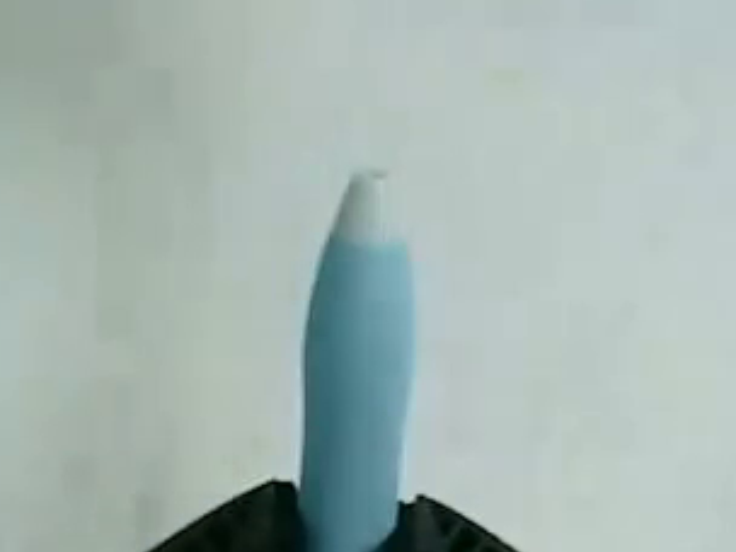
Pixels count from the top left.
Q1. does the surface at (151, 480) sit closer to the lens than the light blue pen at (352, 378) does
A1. No

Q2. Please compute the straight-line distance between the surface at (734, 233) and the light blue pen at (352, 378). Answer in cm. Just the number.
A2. 13.2

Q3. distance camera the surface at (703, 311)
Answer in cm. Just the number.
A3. 22.6

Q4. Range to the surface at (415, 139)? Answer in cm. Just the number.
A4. 21.5

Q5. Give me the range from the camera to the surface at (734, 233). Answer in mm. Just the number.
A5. 226

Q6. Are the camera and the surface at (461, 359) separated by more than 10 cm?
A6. Yes

